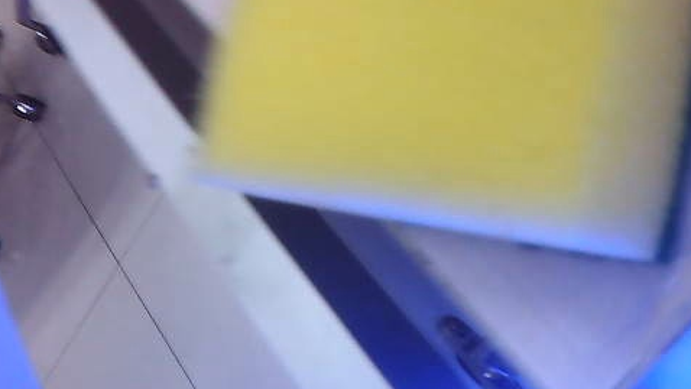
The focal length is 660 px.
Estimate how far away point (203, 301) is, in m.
1.19
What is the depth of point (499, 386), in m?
0.18
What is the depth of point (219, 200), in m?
0.18
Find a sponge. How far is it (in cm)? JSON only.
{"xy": [485, 86], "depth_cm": 7.6}
